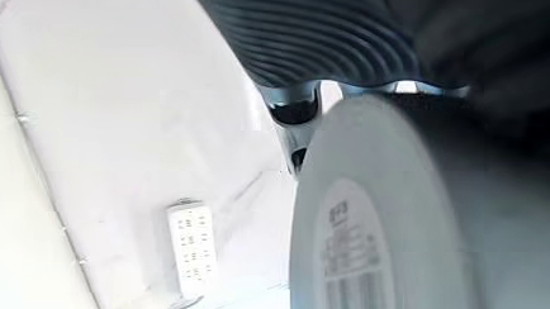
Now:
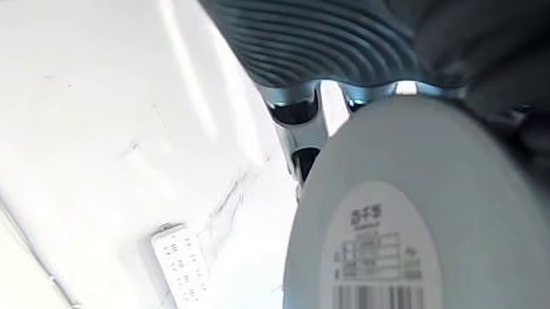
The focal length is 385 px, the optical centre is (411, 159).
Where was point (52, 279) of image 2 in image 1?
[64, 230]
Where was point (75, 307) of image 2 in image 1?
[80, 262]
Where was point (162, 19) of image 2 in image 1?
hidden
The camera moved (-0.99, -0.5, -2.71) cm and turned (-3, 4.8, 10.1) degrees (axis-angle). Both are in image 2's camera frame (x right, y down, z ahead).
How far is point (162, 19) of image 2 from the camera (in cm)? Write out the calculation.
Same point in image 1: hidden, so can't triangulate
Estimated depth ≈ 59.1 cm
